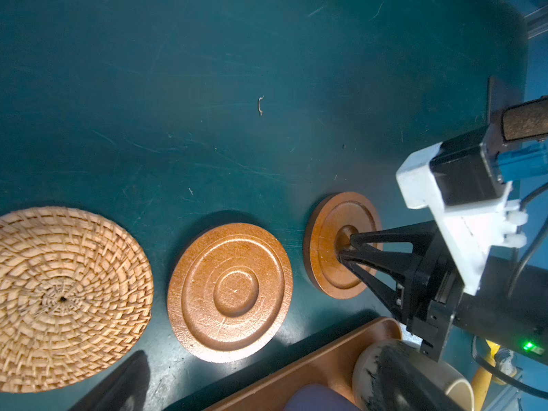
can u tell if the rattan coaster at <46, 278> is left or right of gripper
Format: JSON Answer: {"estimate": "left"}
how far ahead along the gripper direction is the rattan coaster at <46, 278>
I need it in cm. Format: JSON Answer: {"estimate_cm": 4.3}
